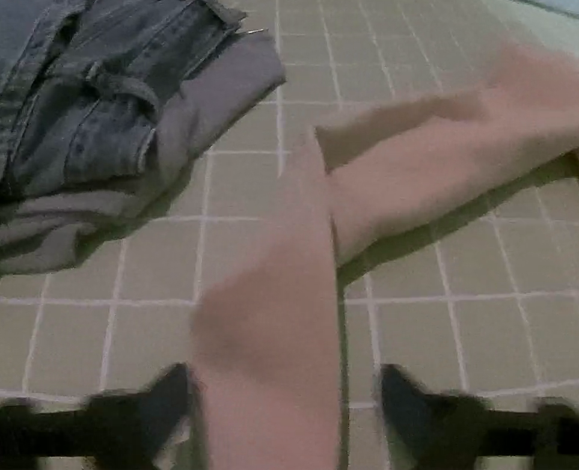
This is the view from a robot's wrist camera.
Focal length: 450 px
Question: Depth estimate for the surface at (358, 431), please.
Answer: 16.2 cm

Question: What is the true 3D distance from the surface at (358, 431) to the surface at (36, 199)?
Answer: 18.4 cm

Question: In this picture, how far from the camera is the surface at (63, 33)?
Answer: 22.6 cm

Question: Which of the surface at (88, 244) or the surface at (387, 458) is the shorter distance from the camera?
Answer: the surface at (387, 458)

